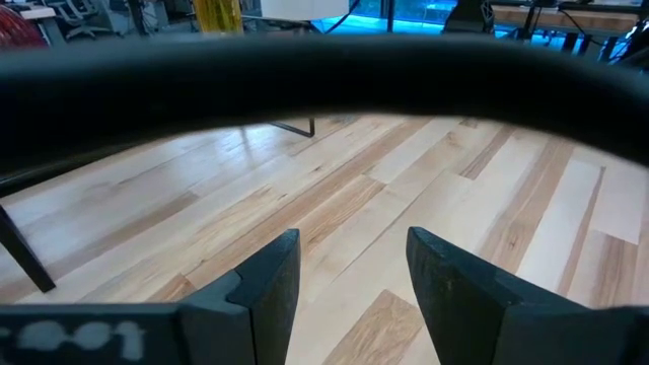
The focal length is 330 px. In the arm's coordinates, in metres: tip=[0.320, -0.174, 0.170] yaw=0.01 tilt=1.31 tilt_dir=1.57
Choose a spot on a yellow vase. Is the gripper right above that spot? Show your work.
Yellow vase: at (221, 20)
Where the gripper would land: below the image
Gap right in the image ≈ -0.153 m
Gap up in the image ≈ 0.416 m
Image right, in the arm's axes = (cos(yaw), sin(yaw)) = (cos(0.01), sin(0.01)) = (1.000, 0.010)
Image up, in the arm's axes = (-sin(yaw), cos(yaw)) = (-0.010, 1.000)
Move = gap right · image right + gap up · image up = -0.153 · (1.000, 0.010) + 0.416 · (-0.010, 1.000) = (-0.157, 0.414) m
New position = tip + move = (0.320, -0.174) + (-0.157, 0.414) = (0.163, 0.240) m
Distance to move = √((-0.157)² + 0.414²) = 0.443 m
Lined up (within 0.02 m)? 0.443 ≥ 0.02, so no
